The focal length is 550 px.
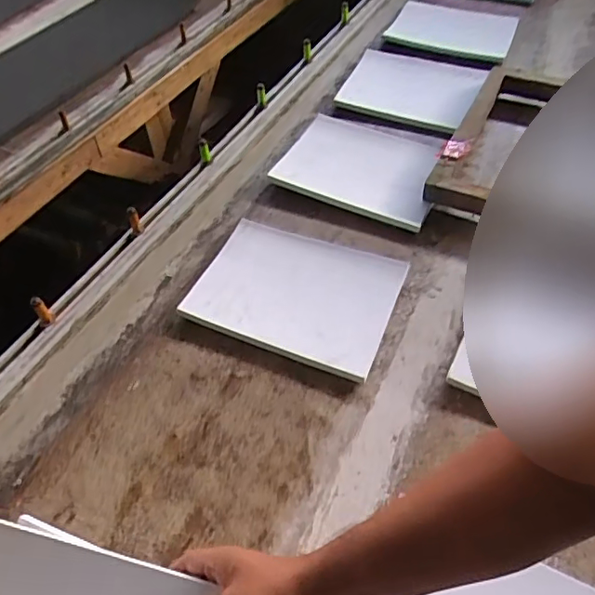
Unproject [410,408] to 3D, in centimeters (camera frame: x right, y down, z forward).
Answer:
(13.4, 13.2, 65.4)

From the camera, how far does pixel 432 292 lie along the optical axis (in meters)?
0.76

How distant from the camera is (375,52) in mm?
1119

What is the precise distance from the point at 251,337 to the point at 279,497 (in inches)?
8.39

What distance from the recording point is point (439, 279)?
77.4 centimetres

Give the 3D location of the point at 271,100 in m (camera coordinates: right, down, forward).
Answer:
(-0.047, -0.360, 1.010)

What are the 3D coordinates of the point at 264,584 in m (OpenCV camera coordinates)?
(-0.027, 0.232, 0.445)

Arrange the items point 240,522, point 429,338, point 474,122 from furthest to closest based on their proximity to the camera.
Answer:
1. point 474,122
2. point 429,338
3. point 240,522

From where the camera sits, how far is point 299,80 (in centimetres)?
105.0

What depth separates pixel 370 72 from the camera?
3.441 feet

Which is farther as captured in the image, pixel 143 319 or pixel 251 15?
pixel 251 15

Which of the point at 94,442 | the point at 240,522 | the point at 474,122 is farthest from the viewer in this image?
the point at 474,122

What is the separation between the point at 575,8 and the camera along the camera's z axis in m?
1.17

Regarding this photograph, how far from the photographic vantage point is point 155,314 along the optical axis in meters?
0.76

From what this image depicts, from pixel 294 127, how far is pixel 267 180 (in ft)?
0.54

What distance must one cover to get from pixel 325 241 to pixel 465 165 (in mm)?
291

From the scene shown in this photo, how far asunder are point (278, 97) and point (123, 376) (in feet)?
1.95

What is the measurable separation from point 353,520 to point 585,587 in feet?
0.73

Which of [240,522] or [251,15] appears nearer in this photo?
[240,522]

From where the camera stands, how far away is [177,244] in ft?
2.88

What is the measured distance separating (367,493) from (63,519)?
13.03 inches

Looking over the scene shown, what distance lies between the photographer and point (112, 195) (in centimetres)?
138.0

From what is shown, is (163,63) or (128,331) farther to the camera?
(163,63)
